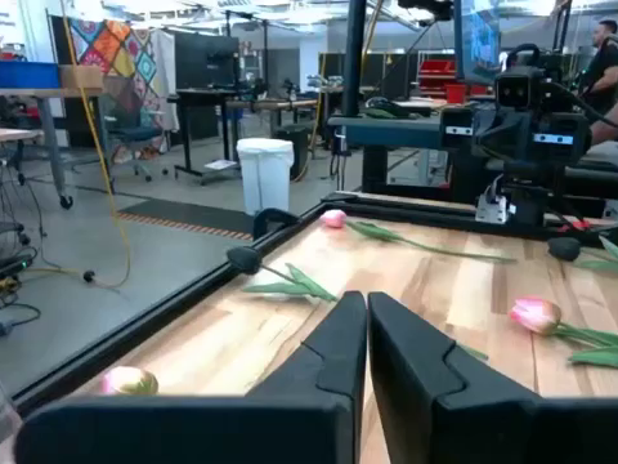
Is point 273,322 located more distant from the camera compared to point 25,271? No
Looking at this photo, what's the depth of point 249,155? No need to be exact. It's roughly 338 cm from the lens.
what depth is point 251,371 at
No need to be exact. It's 37 cm away.
How far into the scene is point 187,290, counting from the camera? No need to be exact. The camera is 49 cm from point 187,290.
how far point 187,290 from point 403,39
No need to be exact. Just about 623 cm.
Could you tell me how far apart point 25,271 and point 249,155 really are? No need to be exact. ~170 cm
Can you measure point 251,371 to point 273,322? No need to be exact. It comes to 8 cm.
Point 403,39 is less than 960 cm from camera, true? Yes
